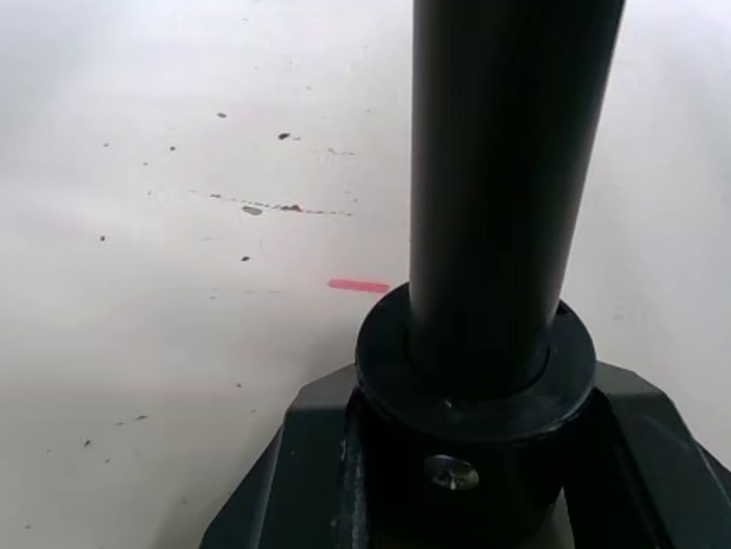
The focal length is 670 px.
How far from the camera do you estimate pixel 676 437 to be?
66mm

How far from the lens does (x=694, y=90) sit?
0.198 meters

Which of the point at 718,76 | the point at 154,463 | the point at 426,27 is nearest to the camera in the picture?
the point at 426,27

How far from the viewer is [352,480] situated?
0.220 ft

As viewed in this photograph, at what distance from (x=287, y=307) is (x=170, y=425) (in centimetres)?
3.1

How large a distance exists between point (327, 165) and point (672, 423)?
0.108 m

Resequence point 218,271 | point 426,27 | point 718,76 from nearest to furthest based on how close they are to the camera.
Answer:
1. point 426,27
2. point 218,271
3. point 718,76

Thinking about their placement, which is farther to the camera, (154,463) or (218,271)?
(218,271)

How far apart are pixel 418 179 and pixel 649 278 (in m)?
0.087

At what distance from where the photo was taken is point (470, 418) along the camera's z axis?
0.231ft

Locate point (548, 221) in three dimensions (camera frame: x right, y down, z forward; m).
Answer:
(0.017, -0.005, 0.062)

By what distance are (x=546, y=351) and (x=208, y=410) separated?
5.7cm

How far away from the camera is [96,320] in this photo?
0.122 metres

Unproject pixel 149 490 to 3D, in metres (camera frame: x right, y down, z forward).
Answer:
(-0.031, 0.032, 0.097)

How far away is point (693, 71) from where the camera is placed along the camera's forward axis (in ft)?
0.678

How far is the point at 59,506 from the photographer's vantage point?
0.095 meters

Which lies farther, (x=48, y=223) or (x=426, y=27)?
(x=48, y=223)

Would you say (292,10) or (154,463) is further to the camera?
(292,10)

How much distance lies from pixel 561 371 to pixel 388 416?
20mm

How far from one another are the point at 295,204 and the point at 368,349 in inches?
2.99

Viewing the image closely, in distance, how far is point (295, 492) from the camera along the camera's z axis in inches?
2.51

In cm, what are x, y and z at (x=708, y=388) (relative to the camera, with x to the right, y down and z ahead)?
(6.0, 2.0, 11.2)

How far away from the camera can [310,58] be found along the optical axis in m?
0.200
